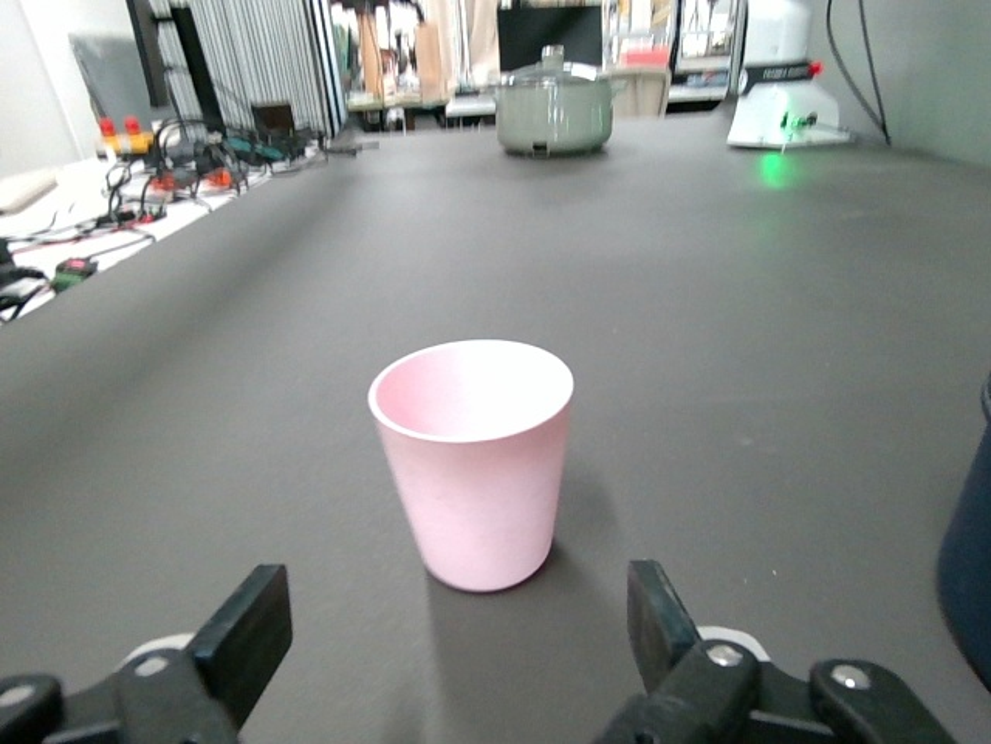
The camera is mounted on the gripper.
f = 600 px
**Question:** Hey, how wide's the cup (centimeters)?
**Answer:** 6.7

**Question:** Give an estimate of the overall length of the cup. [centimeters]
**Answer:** 10.0

